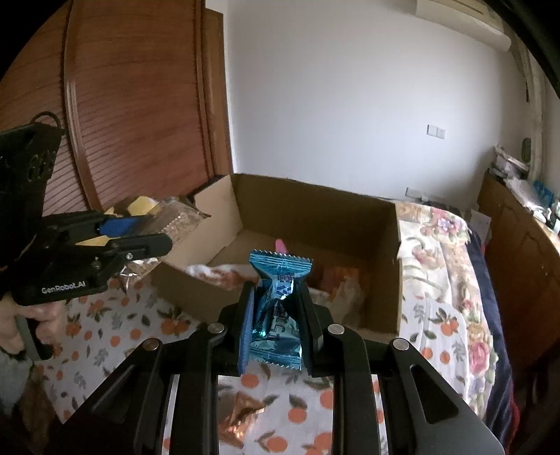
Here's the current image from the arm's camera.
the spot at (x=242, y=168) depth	227.7 cm
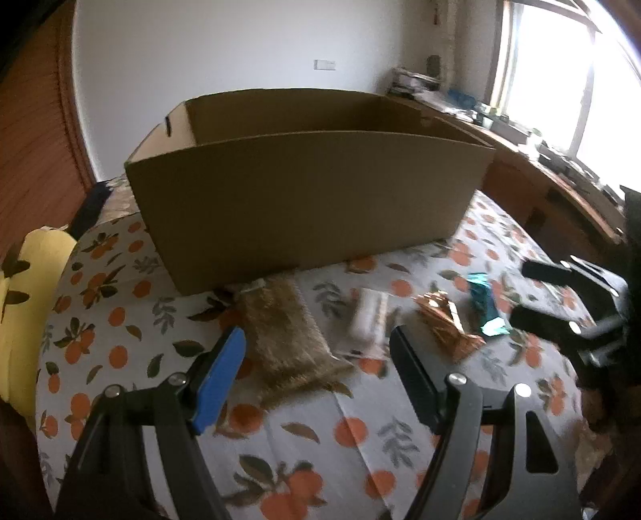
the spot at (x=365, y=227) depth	19.9 cm
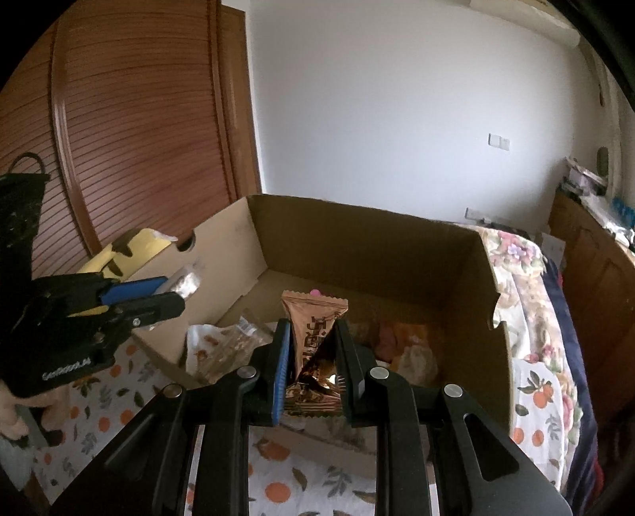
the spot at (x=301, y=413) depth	9.5 cm
